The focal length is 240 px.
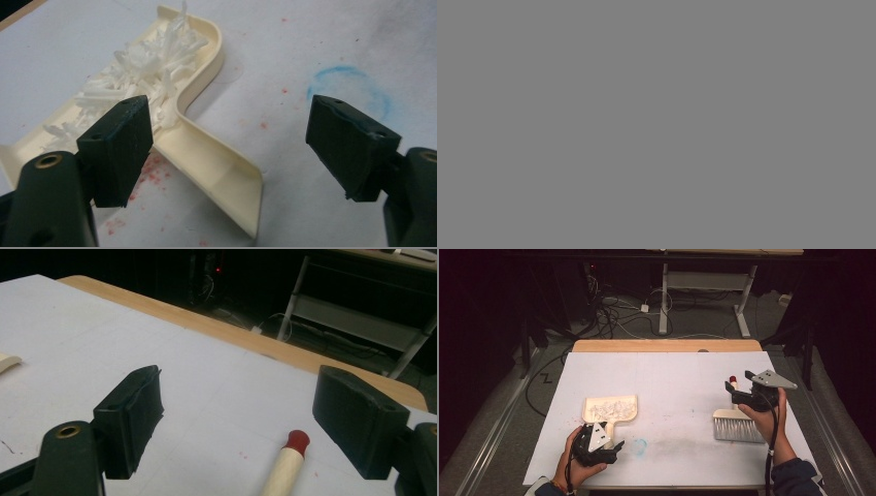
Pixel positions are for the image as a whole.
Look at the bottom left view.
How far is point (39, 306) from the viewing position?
1.390ft

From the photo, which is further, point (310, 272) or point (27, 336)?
point (310, 272)

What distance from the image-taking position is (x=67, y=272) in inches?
51.85

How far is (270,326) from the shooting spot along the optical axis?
1.766 m

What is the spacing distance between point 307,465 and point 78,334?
37.1 cm

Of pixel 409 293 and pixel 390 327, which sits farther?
pixel 390 327

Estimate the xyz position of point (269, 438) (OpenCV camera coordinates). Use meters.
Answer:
(0.056, 0.072, 0.257)

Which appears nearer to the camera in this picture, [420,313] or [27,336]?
[27,336]

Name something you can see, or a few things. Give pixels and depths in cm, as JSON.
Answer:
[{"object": "red-tipped wooden handle", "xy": [288, 459], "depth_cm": 21.3}]

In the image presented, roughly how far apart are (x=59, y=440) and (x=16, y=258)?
1.482 m

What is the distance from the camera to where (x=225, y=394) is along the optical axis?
30.2 centimetres

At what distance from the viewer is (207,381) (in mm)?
317

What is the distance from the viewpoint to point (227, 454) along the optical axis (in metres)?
0.236

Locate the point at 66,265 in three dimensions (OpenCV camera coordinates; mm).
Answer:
(-842, -594, 1301)

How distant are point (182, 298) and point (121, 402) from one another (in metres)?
1.565

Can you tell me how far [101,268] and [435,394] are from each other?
224.4 centimetres

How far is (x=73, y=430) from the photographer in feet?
0.214

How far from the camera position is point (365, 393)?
0.075 meters
